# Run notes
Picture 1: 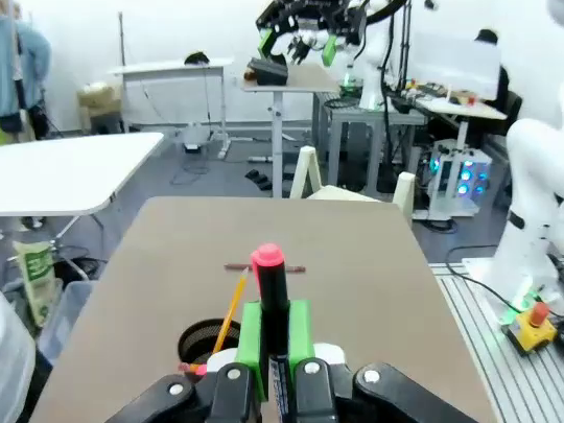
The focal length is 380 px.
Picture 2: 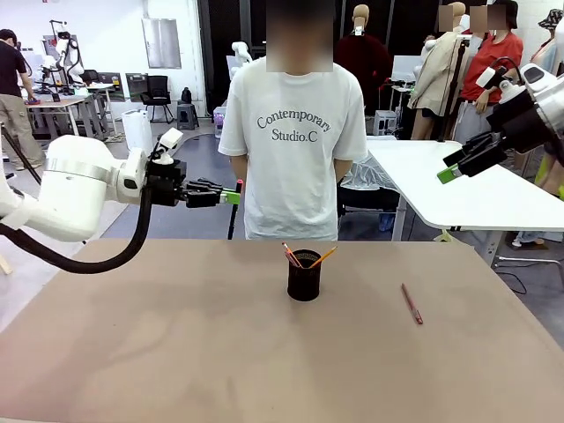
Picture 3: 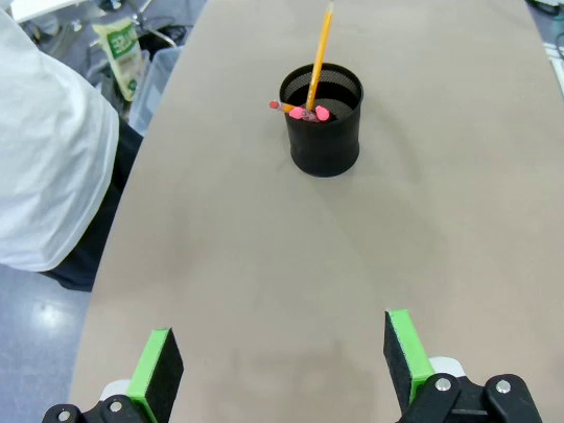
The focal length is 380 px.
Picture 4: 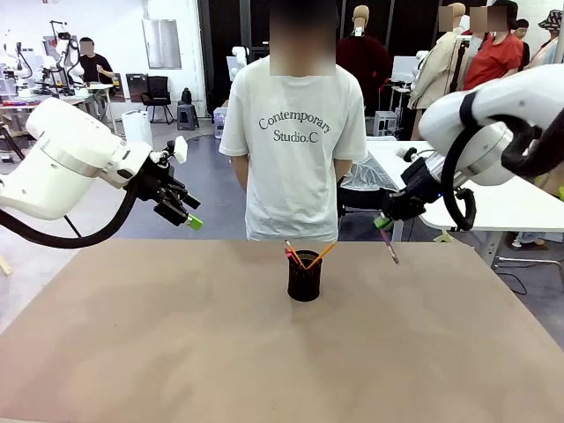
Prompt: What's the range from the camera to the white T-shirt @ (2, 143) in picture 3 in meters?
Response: 0.41m

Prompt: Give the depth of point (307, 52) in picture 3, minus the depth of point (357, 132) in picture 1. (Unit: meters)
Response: -2.43m

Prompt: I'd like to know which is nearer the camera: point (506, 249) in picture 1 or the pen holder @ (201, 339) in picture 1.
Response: the pen holder @ (201, 339) in picture 1

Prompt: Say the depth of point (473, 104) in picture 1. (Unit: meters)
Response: 2.30m

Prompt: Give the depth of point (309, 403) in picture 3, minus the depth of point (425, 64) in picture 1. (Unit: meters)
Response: -1.99m

